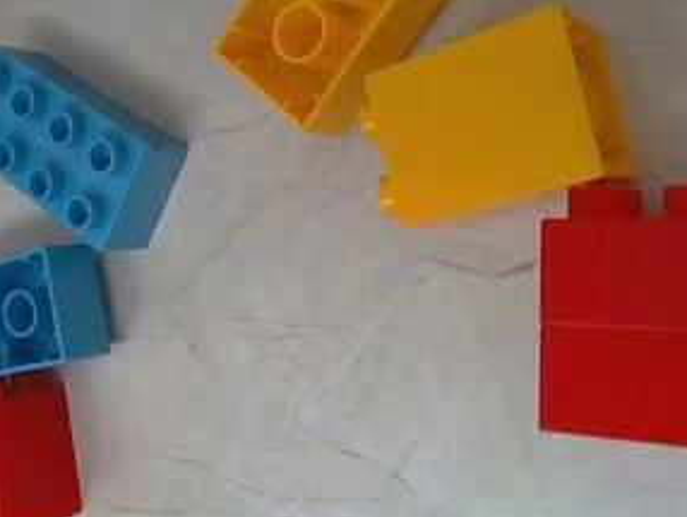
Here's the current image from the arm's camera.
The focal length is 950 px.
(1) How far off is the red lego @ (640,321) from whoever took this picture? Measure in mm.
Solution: about 170 mm
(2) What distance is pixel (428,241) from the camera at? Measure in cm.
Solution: about 22.0 cm
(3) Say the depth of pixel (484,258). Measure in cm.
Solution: about 21.4 cm
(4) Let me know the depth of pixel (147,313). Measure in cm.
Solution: about 25.6 cm
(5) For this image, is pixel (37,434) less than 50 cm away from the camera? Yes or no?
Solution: yes
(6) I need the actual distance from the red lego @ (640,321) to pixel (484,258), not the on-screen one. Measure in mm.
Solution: about 50 mm
